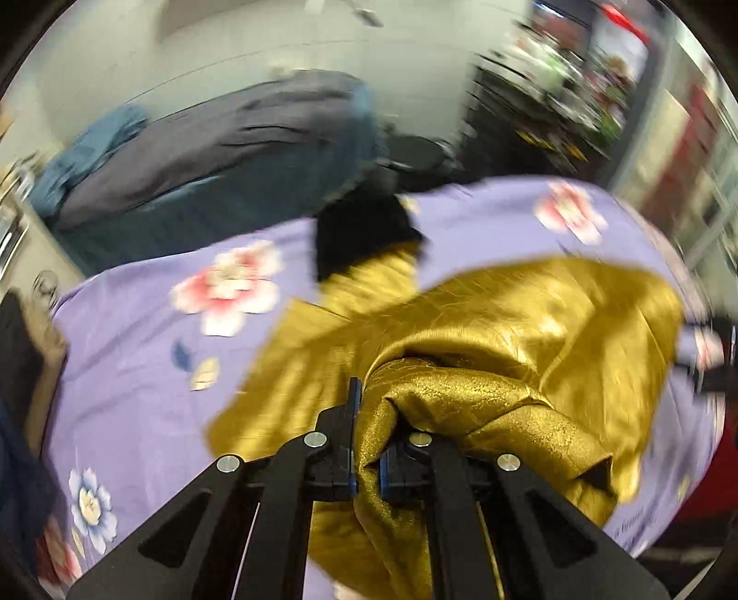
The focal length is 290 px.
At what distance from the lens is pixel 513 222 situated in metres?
0.437

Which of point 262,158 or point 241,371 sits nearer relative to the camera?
point 241,371

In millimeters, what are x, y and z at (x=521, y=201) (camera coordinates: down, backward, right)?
(-185, -447, 281)

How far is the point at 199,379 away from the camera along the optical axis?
0.995 feet

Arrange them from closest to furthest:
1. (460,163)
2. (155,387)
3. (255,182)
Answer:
1. (155,387)
2. (255,182)
3. (460,163)

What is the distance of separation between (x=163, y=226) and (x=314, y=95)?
2.360 feet

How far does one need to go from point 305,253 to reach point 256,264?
0.075 metres

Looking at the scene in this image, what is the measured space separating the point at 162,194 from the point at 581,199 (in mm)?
1183

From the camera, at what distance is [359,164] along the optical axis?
2.991 feet

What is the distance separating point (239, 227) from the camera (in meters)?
0.908

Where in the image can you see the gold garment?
(485, 323)

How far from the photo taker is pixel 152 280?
1.233ft

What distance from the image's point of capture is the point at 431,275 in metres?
0.384

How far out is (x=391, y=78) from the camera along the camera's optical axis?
1.049m

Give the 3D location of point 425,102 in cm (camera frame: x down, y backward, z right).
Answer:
(-99.1, -114.8, 28.1)

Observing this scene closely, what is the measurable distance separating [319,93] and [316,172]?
0.257 meters

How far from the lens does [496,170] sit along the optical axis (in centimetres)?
93.5

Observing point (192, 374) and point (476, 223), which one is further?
point (476, 223)
